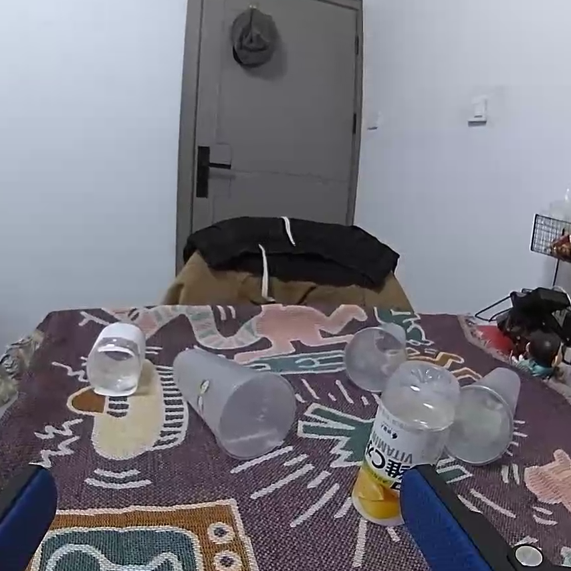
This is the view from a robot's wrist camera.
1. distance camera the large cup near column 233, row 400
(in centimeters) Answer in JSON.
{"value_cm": 35.1}
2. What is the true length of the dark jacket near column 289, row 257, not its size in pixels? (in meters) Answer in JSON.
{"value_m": 0.466}
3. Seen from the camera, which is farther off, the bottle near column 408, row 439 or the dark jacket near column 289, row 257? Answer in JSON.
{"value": "dark jacket"}
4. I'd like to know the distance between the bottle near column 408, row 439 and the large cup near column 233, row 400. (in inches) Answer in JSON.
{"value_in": 6.0}
